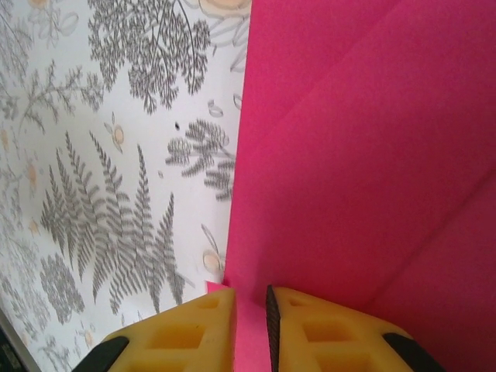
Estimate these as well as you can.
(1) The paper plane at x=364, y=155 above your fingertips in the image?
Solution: Yes.
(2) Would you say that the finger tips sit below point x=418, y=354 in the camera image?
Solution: No.
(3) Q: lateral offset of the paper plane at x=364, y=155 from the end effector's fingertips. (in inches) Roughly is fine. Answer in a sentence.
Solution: With respect to the gripper tips, the lateral displacement of the paper plane at x=364, y=155 is 1 inch to the right.
